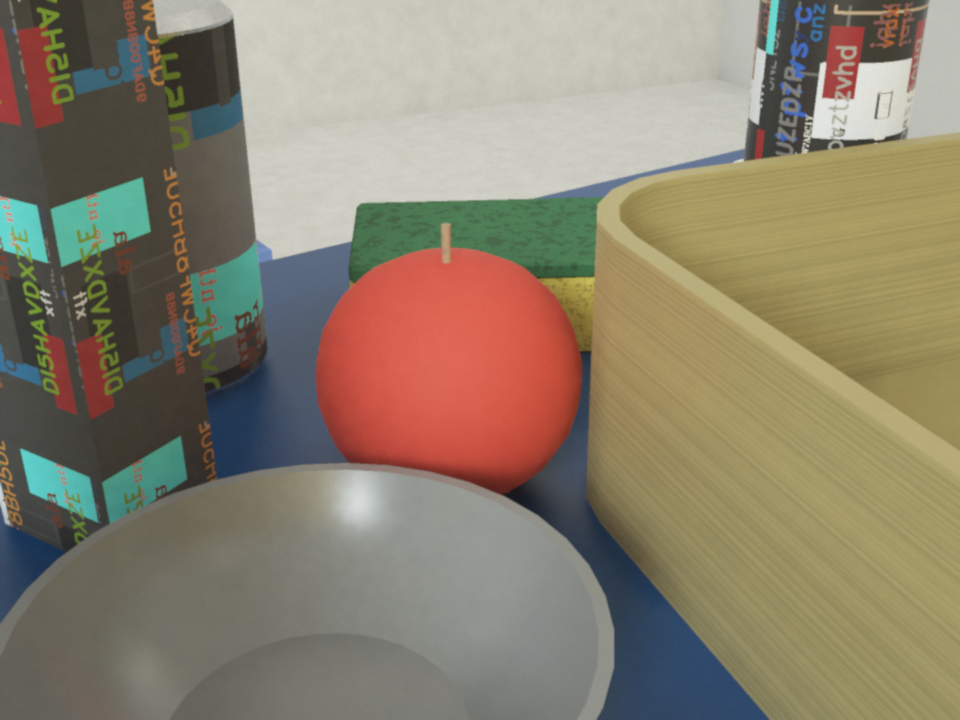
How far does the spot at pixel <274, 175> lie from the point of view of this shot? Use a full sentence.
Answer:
In camera coordinates, the spot at pixel <274, 175> has a depth of 3.315 m.
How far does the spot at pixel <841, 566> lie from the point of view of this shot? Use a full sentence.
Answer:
In camera coordinates, the spot at pixel <841, 566> has a depth of 0.207 m.
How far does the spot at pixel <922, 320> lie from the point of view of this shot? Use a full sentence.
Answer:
In camera coordinates, the spot at pixel <922, 320> has a depth of 0.370 m.
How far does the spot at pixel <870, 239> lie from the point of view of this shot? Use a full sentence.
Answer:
In camera coordinates, the spot at pixel <870, 239> has a depth of 0.347 m.
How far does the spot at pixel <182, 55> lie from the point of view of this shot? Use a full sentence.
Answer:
In camera coordinates, the spot at pixel <182, 55> has a depth of 0.319 m.
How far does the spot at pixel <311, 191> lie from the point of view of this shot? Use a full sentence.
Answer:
In camera coordinates, the spot at pixel <311, 191> has a depth of 3.179 m.
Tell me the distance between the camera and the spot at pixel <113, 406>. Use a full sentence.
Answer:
Seen from the camera, the spot at pixel <113, 406> lies at a depth of 0.269 m.
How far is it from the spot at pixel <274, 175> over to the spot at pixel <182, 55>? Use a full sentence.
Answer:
The estimated distance from the spot at pixel <182, 55> to the spot at pixel <274, 175> is 3.075 m.
